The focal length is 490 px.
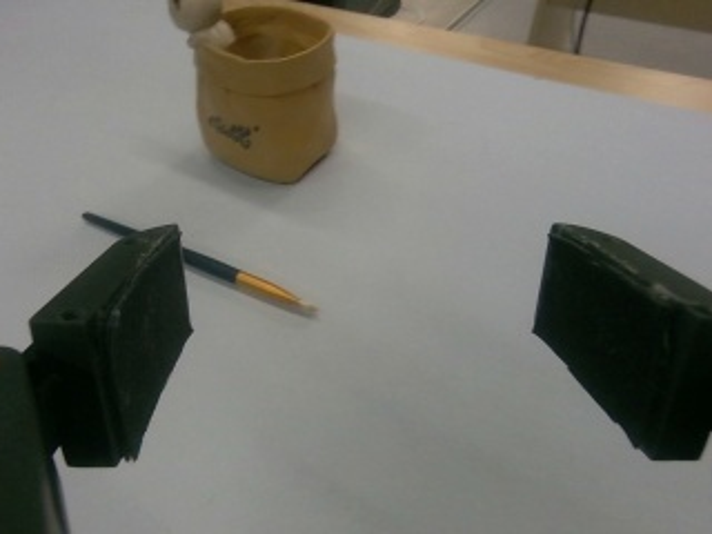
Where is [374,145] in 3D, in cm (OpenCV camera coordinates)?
(1.2, -8.0, 31.9)

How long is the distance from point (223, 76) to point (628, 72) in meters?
0.353

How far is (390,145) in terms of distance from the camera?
319 mm

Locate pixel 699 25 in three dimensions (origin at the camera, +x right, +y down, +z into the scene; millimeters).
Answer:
(865, -610, 1263)

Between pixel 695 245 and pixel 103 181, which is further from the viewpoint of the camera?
pixel 103 181

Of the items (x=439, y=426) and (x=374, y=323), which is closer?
(x=439, y=426)

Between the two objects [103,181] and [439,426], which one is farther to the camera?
[103,181]

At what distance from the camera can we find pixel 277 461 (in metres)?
0.179

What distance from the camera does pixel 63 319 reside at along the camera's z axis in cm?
6.5

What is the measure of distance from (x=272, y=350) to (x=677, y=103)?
36.8 cm

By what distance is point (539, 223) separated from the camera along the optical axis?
26.7 centimetres

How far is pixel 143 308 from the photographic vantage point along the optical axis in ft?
0.257

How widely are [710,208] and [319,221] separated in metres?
0.214

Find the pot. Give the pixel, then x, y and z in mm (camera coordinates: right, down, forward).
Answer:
(263, 92), at (-47, -89, 244)

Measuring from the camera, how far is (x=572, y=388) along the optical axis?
199 mm

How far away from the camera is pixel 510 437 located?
18.5 centimetres

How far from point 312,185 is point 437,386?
14.5 cm

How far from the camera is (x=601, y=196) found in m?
0.282
